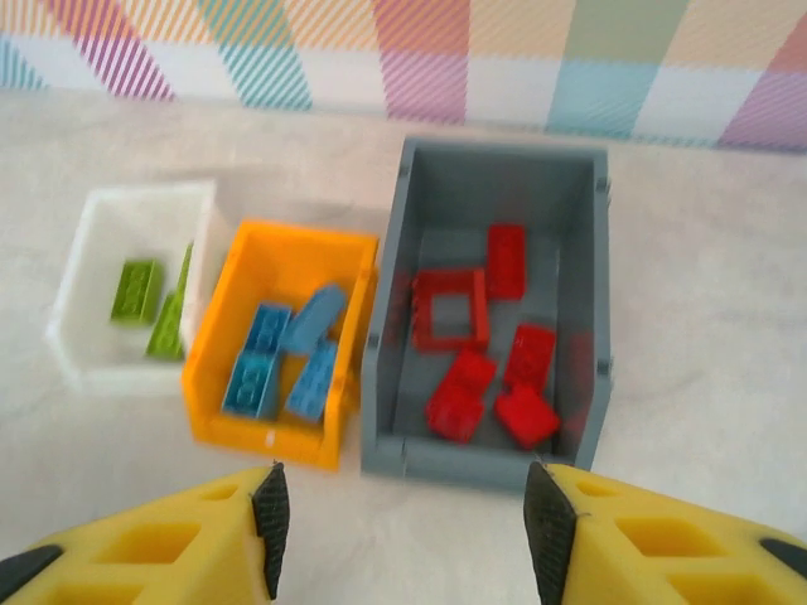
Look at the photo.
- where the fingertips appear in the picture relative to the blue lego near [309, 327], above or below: below
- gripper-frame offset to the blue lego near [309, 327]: left by 3.0 in, down by 4.9 in, forward by 11.3 in
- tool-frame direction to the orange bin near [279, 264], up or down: down
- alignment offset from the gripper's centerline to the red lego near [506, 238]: right by 3.7 in, down by 2.9 in
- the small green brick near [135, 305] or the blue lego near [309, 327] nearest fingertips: the blue lego
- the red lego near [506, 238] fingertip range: 15.0 in
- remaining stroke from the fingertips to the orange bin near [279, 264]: 13.6 in
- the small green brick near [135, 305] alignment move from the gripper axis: left by 9.6 in, down by 5.1 in
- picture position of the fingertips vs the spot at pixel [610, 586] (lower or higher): higher
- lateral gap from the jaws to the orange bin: left by 4.3 in
